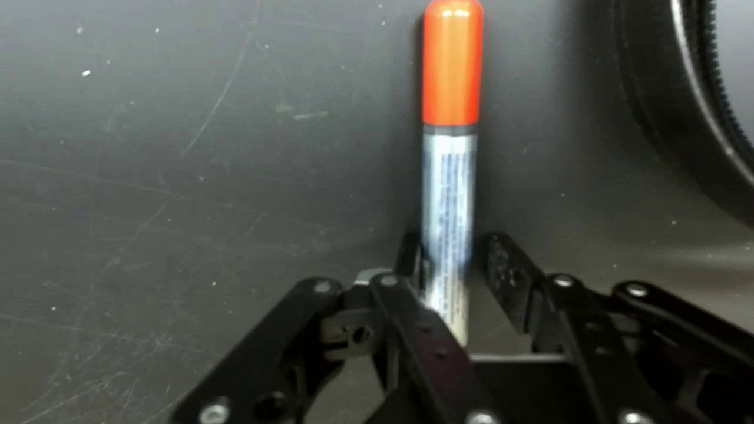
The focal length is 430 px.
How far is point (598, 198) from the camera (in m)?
0.166
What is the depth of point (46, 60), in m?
0.141
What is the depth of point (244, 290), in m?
0.174
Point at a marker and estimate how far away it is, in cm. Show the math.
Position in the image: (449, 212)
Edges: (422, 170), (474, 173)
Apparent span = sqrt((474 - 422)**2 + (173 - 170)**2) = 52 px
True span ~ 1.7 cm
Distance from the camera = focal length * true span / apparent span = 430 * 1.7 / 52 = 14.1 cm
